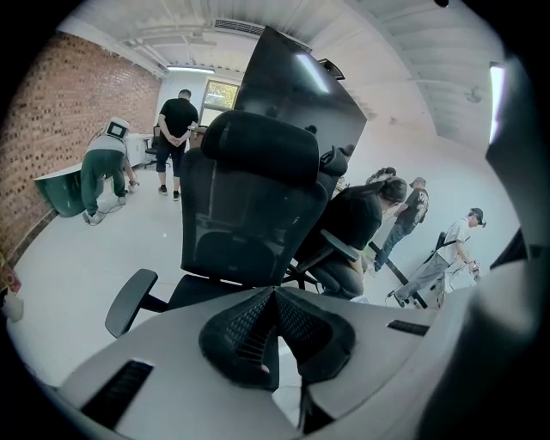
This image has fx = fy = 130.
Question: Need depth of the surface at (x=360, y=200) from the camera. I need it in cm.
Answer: 64.7

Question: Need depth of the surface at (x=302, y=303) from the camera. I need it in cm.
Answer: 7.4

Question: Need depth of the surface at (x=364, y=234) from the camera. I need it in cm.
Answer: 66.2

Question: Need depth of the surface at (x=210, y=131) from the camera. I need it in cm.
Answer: 20.0

